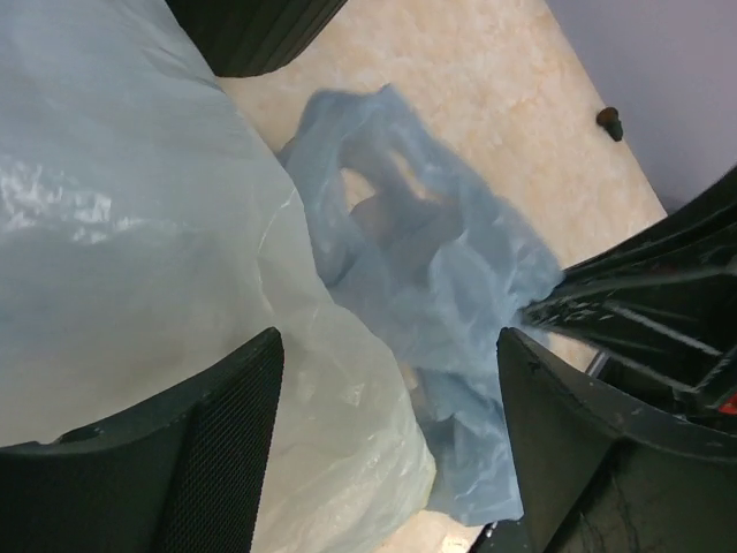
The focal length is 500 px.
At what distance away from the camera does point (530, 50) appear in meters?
0.55

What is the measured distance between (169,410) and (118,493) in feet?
0.09

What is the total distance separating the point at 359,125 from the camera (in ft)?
0.67

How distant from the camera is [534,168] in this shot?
1.696ft

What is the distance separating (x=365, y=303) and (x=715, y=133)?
61.6 cm

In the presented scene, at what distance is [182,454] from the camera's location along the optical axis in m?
0.08

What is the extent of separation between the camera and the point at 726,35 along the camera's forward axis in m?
0.54

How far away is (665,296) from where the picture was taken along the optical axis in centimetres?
19.0

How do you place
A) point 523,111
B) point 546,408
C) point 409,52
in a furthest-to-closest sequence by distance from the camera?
point 523,111 → point 409,52 → point 546,408

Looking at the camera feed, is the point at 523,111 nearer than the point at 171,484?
No

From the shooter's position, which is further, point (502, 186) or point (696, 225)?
point (502, 186)

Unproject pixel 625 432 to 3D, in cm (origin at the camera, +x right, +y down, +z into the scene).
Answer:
(3.8, 2.3, 7.2)

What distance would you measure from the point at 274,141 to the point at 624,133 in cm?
48.2

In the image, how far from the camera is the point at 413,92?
0.45m

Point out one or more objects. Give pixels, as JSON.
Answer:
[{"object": "yellowish sack", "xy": [67, 230]}]

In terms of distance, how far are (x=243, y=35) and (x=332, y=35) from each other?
12.8cm

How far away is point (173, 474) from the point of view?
3.01 inches

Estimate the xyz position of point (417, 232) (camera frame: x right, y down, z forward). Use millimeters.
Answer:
(20, -18, 205)
